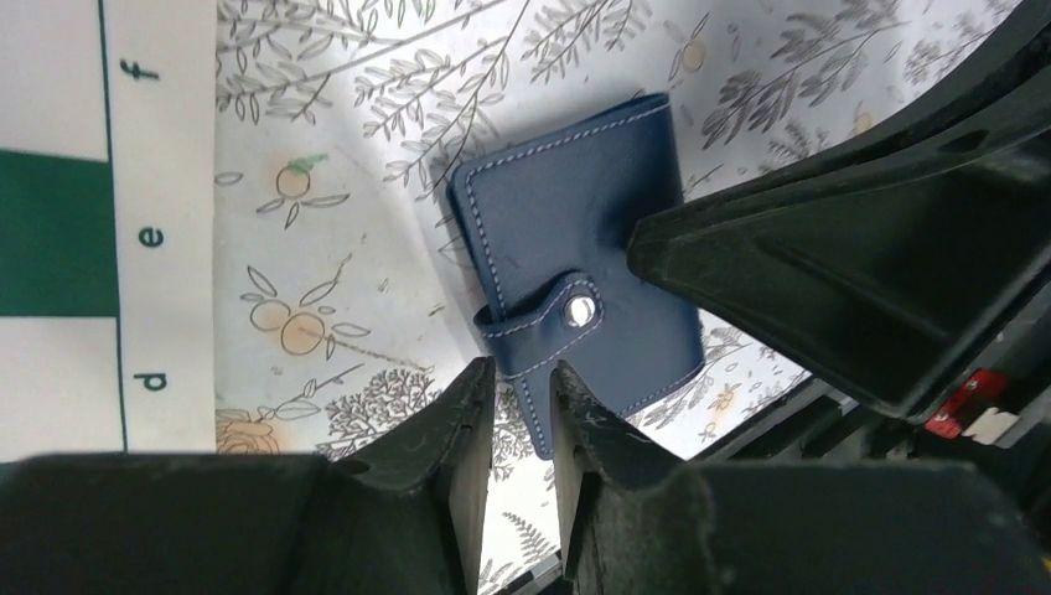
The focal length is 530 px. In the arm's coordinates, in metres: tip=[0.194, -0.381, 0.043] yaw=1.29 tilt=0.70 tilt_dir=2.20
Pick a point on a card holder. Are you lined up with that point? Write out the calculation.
Card holder: pixel (553, 197)
Going straight down, the gripper lands at: (494, 347)
Gap right in the picture ≈ 0.020 m
Gap up in the picture ≈ 0.044 m
Picture right, in the arm's axes = (cos(yaw), sin(yaw)) = (cos(1.29), sin(1.29)) = (0.277, 0.961)
Picture up, in the arm's axes = (-sin(yaw), cos(yaw)) = (-0.961, 0.277)
Move = gap right * picture right + gap up * picture up = 0.020 * (0.277, 0.961) + 0.044 * (-0.961, 0.277) = (-0.037, 0.031) m
New position = tip + move = (0.194, -0.381) + (-0.037, 0.031) = (0.157, -0.350) m
Distance to move = sqrt((-0.037)^2 + 0.031^2) = 0.048 m
Lined up (within 0.02 m)? 0.048 >= 0.02, so no
